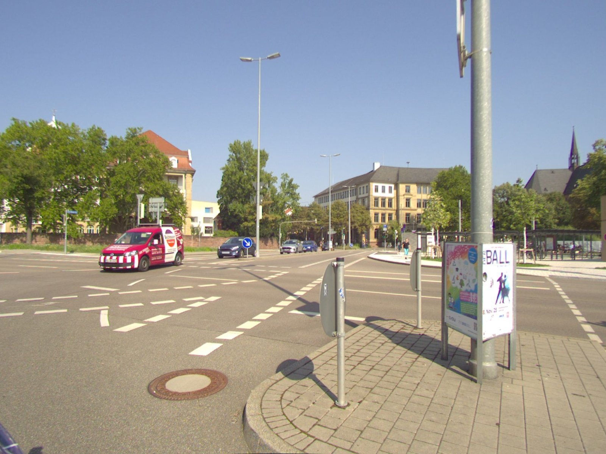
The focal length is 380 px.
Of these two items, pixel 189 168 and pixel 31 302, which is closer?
pixel 31 302

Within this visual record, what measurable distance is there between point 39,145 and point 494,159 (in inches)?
2520

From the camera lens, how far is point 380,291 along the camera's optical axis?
9970 mm

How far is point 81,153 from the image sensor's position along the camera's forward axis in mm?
55256

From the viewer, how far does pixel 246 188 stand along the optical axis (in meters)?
76.2

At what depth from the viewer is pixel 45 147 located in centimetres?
5220

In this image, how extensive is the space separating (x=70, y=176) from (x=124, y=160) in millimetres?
7825

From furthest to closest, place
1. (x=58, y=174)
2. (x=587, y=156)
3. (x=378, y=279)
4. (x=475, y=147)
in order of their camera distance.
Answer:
(x=587, y=156)
(x=58, y=174)
(x=378, y=279)
(x=475, y=147)

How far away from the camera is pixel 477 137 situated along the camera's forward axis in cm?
375

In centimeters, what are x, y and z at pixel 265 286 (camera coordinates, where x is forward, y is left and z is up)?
(1083, 109, -167)

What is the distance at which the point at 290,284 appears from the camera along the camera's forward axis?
1109 cm

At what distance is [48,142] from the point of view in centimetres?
5375

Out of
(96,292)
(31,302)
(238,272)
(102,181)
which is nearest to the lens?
(31,302)

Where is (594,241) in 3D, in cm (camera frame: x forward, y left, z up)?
(5774, -4215, -211)

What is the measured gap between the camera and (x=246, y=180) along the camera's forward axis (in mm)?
75692

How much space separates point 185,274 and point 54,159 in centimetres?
4862

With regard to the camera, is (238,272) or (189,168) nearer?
(238,272)

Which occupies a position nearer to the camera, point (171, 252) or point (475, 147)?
point (475, 147)

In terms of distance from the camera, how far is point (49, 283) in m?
11.2

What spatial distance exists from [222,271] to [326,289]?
6356 millimetres

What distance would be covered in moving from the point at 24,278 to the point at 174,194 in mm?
51237

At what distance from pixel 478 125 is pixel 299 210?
71556 mm

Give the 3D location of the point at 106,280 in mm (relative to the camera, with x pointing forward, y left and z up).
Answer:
(12048, 6446, -1722)
